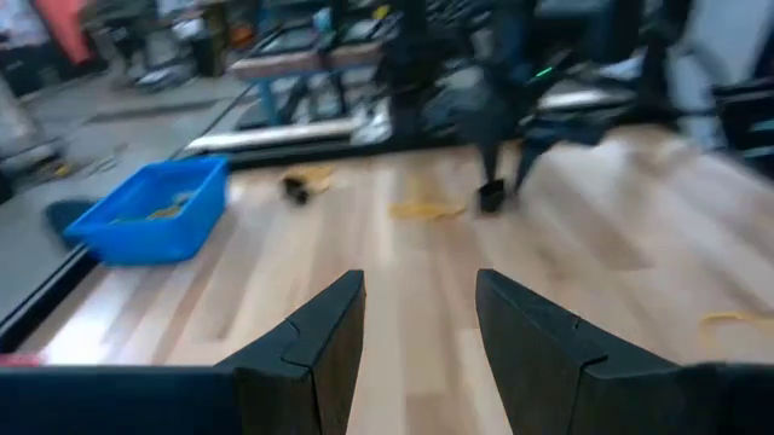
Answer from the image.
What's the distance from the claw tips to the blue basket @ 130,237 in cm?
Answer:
37.7 cm
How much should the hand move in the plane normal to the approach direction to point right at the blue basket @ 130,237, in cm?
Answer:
left by 26.5 cm and down by 8.9 cm
